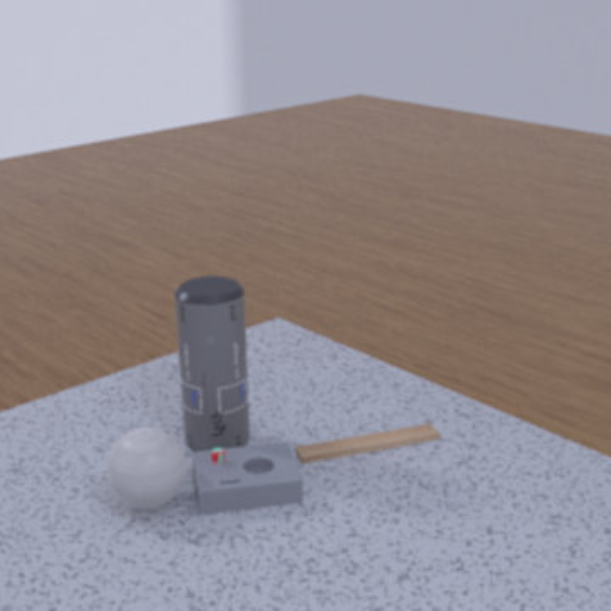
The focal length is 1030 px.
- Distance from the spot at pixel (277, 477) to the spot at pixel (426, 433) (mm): 147
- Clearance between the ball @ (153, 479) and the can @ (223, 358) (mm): 44
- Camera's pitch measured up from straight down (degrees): 69
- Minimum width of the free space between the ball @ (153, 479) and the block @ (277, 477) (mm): 7
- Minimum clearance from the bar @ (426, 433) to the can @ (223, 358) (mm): 39
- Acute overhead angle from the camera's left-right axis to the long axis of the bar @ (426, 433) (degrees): 18
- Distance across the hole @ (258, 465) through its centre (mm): 24
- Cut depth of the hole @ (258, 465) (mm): 9
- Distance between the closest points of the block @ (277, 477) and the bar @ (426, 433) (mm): 10
